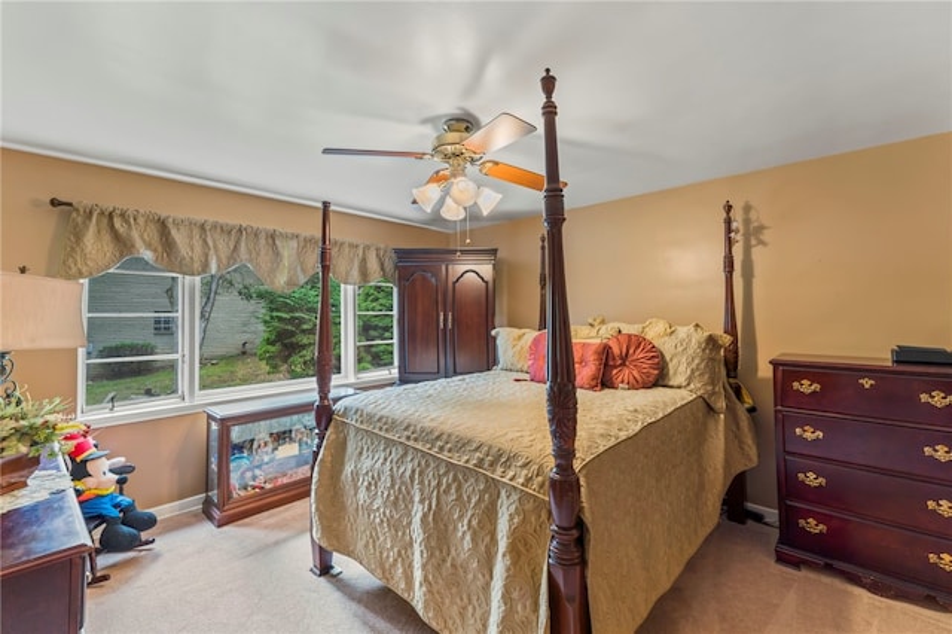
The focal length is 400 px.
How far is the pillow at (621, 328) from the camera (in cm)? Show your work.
Edges: (596, 332), (641, 325)
Actual span ~ 32.5 cm
Apparent span = sqrt((641 - 596)**2 + (332 - 325)**2) = 46 px
Depth = focal length * actual span / apparent span = 400 * 32.5 / 46 = 282.6 cm
